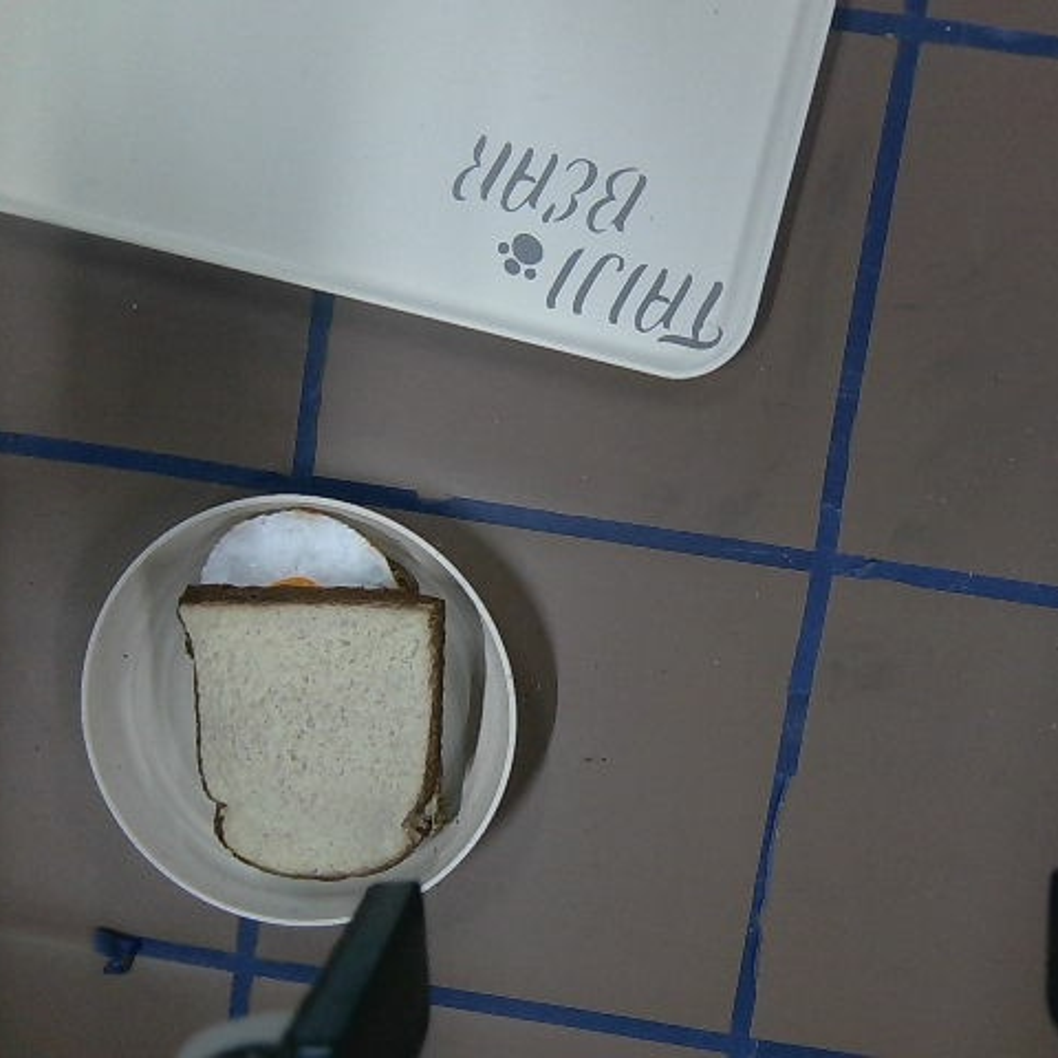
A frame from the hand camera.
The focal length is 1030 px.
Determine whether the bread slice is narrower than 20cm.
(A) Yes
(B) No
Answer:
(A)
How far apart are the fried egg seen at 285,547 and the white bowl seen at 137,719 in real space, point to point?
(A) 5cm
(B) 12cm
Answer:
(B)
